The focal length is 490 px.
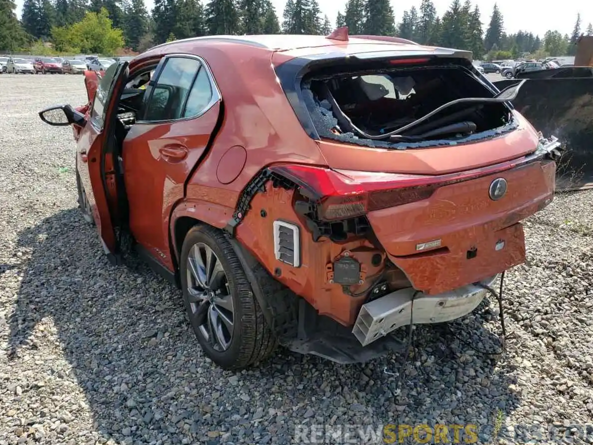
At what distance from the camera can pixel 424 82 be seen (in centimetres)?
329

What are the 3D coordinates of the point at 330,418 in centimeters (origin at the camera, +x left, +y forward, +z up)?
(-18, 258, -103)

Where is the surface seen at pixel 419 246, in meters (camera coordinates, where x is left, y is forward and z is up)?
(-0.56, 2.22, -0.11)

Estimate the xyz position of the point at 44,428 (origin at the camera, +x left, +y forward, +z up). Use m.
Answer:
(1.31, 2.57, -1.07)

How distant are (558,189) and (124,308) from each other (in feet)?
17.2

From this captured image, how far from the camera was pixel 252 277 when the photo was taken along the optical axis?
2561 mm

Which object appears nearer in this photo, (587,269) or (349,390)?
(349,390)

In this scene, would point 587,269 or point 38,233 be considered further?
point 38,233

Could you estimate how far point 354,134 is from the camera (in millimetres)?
2374

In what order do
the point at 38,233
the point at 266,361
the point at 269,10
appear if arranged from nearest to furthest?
1. the point at 266,361
2. the point at 38,233
3. the point at 269,10

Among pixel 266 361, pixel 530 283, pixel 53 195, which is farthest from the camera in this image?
pixel 53 195

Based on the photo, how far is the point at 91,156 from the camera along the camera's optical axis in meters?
3.82

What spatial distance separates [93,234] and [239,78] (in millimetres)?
3210

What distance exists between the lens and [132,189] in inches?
153

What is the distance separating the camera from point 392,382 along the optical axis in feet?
9.25

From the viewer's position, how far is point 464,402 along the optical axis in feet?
8.71

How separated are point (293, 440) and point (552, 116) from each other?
20.3 ft

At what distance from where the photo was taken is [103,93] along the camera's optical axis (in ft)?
13.3

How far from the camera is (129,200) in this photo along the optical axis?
4.04 metres

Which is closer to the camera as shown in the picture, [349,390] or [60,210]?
[349,390]

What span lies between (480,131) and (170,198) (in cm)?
197

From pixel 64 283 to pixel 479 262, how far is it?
3.36 meters

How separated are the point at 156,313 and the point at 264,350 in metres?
1.22
